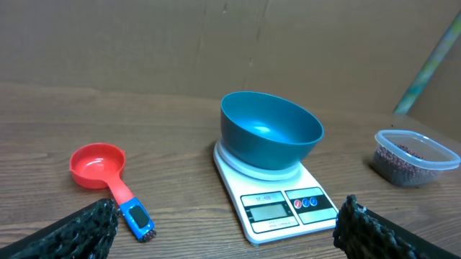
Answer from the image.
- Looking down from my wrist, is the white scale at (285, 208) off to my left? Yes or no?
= No
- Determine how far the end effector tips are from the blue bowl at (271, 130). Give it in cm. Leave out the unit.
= 36.3
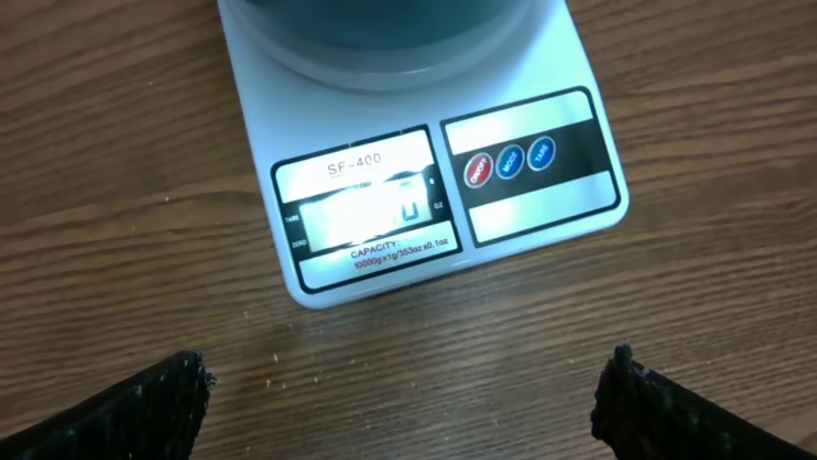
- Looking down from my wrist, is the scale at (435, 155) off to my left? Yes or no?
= No
